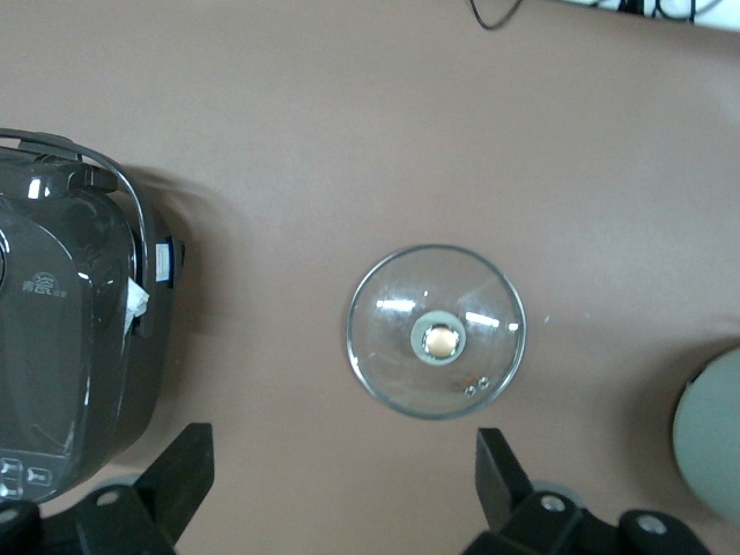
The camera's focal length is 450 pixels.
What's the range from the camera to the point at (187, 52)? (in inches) approximately 23.4in
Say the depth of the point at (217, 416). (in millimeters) approximately 631mm
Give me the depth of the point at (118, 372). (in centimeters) approximately 46.5cm
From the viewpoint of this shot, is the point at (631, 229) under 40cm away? no
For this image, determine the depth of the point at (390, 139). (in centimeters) approximately 59.7cm
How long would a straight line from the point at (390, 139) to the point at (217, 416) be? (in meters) approximately 0.452m
